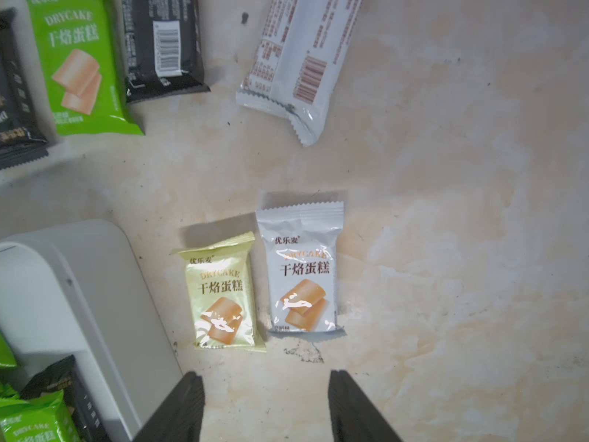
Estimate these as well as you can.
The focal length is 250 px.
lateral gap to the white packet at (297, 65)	0.015 metres to the right.
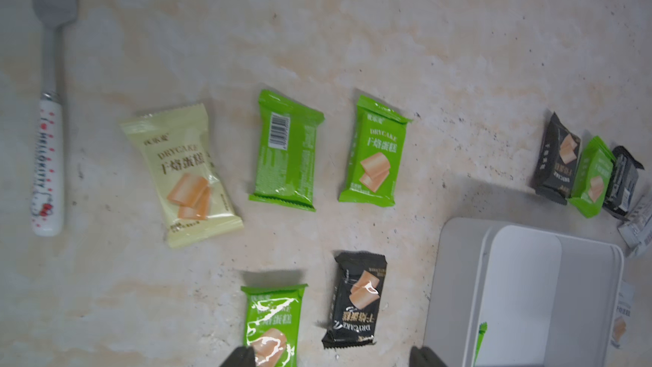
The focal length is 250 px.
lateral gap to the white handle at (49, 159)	0.176 metres to the left.
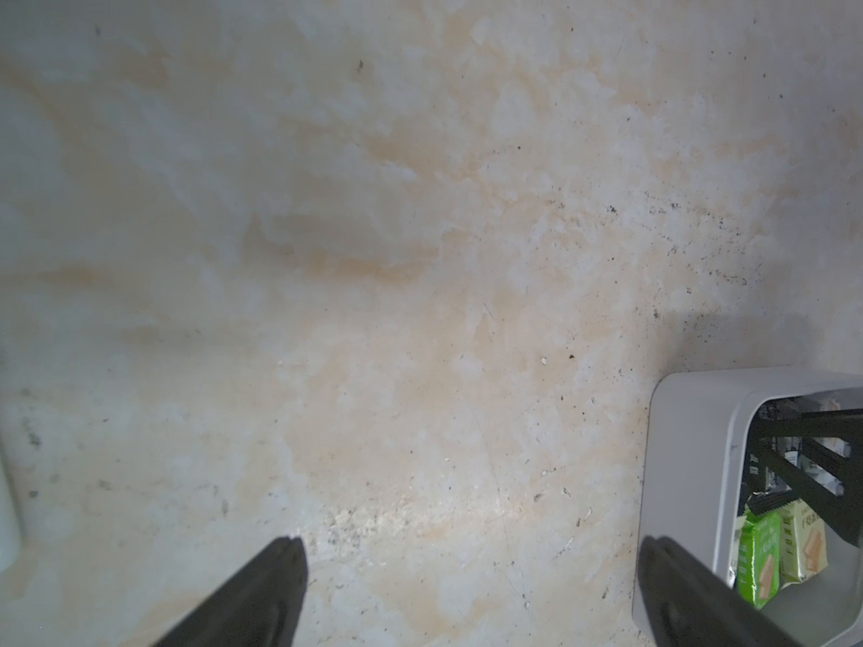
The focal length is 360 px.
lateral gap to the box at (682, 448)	0.141 metres to the right.
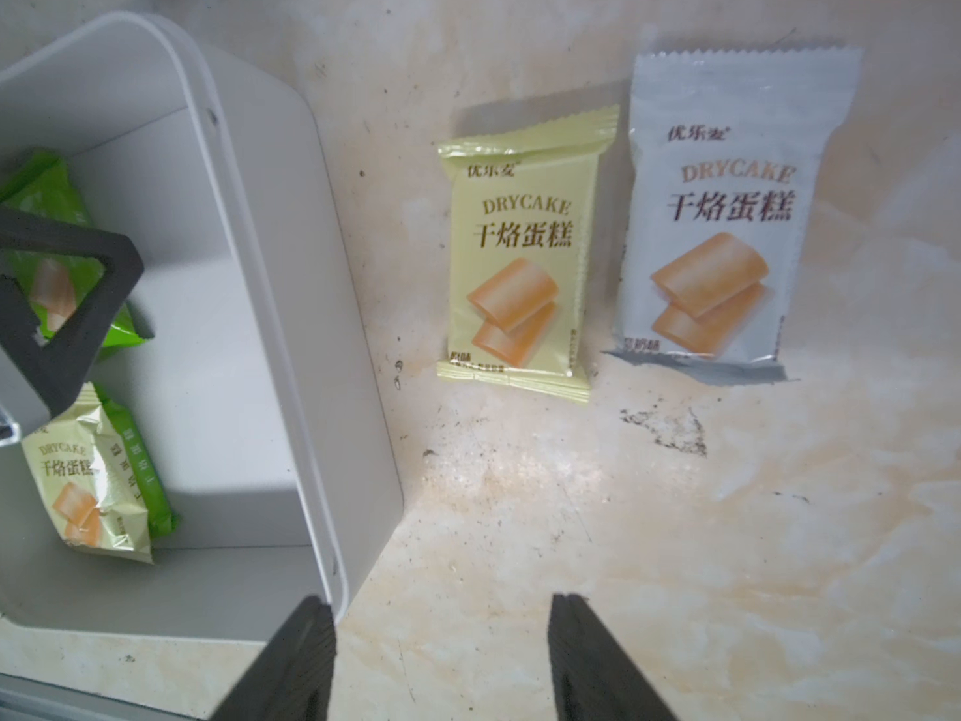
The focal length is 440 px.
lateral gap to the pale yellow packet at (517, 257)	0.022 metres to the right.
